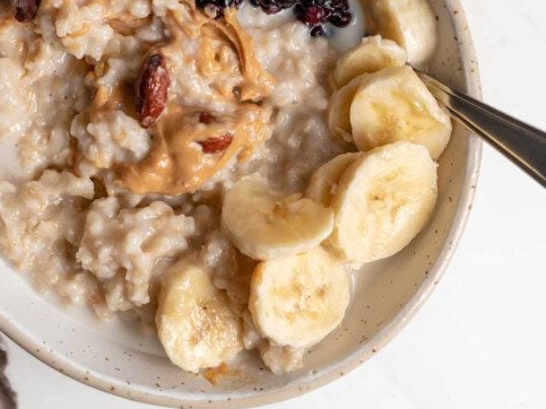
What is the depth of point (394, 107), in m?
0.723
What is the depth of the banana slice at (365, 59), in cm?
73.1
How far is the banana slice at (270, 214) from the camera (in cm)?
71.9
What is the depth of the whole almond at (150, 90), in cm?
71.6
